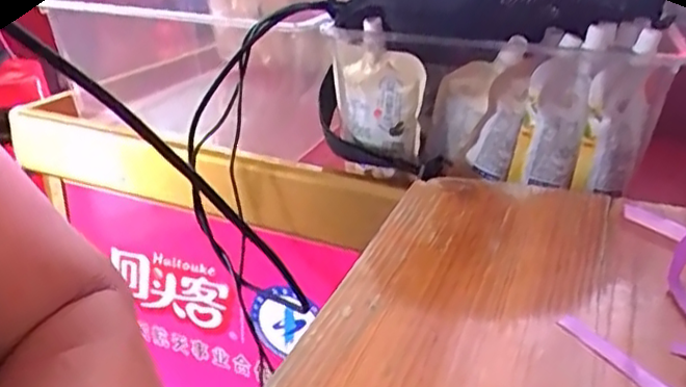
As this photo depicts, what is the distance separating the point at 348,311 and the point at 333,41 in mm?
309

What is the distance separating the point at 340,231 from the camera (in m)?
0.605

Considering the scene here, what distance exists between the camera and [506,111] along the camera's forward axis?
56.5cm

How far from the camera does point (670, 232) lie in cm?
43.8

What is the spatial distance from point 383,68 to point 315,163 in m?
0.121

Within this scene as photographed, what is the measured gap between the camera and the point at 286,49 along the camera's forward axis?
64.3 centimetres

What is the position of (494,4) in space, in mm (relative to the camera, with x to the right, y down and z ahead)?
(113, -141, 503)

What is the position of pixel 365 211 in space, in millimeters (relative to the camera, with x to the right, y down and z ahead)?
(20, 16, 593)

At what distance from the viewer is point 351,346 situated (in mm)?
341

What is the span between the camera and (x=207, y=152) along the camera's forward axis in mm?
623

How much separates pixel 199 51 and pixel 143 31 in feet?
0.289

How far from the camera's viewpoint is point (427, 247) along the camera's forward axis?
0.438 m

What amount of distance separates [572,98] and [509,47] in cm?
7.2

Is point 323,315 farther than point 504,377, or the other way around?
point 323,315

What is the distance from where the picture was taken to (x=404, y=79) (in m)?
0.581

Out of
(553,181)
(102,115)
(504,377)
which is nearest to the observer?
(504,377)

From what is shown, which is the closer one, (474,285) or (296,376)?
(296,376)

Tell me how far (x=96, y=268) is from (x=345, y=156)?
361 mm

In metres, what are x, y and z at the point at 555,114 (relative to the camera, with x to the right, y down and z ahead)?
(0.173, -0.064, 0.548)

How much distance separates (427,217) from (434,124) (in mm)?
164

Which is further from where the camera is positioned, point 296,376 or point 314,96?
point 314,96

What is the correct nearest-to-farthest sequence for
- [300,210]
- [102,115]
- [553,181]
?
[553,181], [300,210], [102,115]

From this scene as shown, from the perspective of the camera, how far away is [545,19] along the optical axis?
0.579 metres
